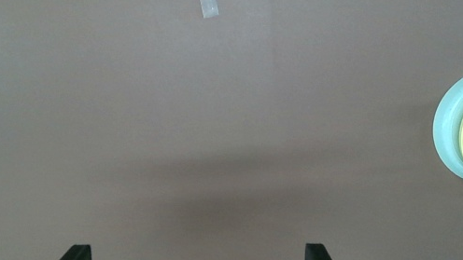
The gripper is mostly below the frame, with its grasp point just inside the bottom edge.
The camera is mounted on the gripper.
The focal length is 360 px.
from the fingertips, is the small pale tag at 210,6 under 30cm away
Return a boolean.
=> false
